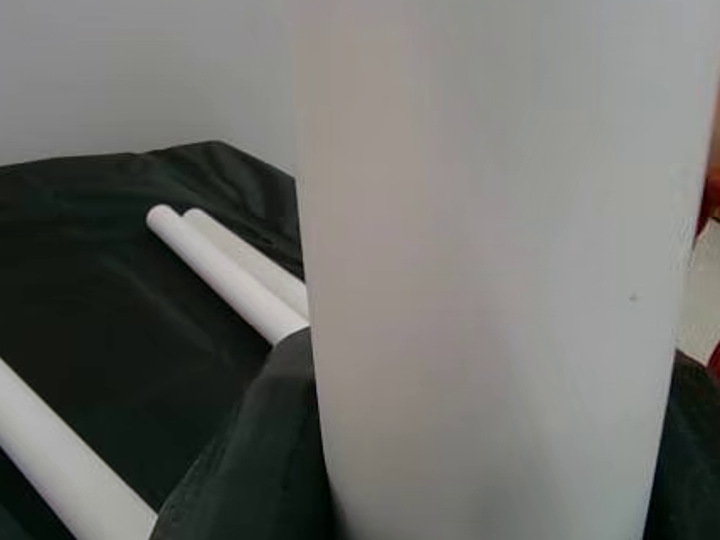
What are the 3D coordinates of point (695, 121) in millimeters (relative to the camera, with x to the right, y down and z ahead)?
(27, -12, 55)

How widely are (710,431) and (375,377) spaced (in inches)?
1.25

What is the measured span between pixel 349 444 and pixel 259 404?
0.037ft

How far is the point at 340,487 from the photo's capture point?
2.51 inches

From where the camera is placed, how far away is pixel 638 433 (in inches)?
2.27

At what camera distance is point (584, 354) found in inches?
2.12

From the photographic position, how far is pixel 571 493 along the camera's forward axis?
0.185 ft

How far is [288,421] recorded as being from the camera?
0.216ft

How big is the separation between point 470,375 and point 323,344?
1.5 centimetres

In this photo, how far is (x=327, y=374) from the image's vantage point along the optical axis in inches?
2.48

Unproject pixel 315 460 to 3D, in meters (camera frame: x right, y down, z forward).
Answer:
(-0.004, 0.018, 0.064)

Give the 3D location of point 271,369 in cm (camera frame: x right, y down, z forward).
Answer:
(-0.9, 1.1, 7.4)

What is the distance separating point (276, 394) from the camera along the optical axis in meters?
0.069

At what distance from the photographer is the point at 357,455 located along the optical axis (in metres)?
0.061

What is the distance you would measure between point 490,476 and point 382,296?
0.017 metres

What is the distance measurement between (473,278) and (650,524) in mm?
30

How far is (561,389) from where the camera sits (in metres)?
0.054
